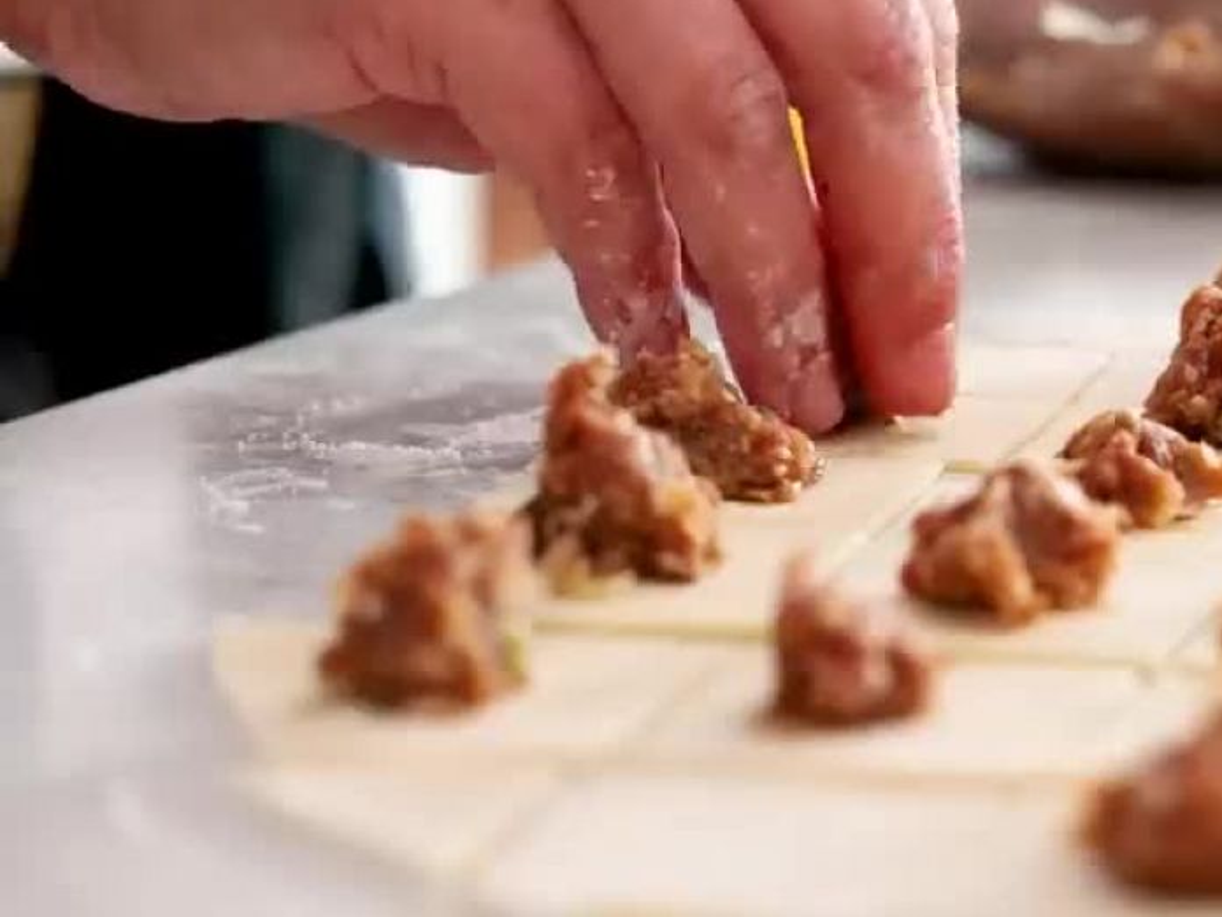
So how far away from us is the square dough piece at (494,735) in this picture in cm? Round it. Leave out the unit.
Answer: 49
